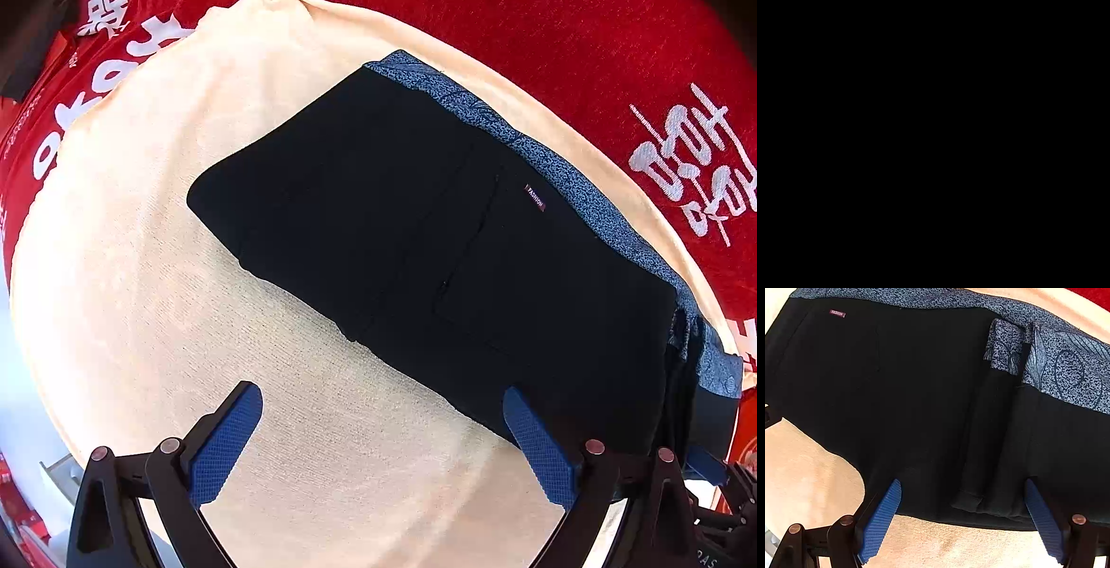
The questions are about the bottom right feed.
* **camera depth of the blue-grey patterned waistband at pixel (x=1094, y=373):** 4.6 inches
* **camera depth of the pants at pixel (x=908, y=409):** 6.4 inches
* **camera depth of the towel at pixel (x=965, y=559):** 5.8 inches
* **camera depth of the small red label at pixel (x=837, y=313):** 7.4 inches
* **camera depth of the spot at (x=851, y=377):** 7.1 inches
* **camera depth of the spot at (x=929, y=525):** 6.3 inches
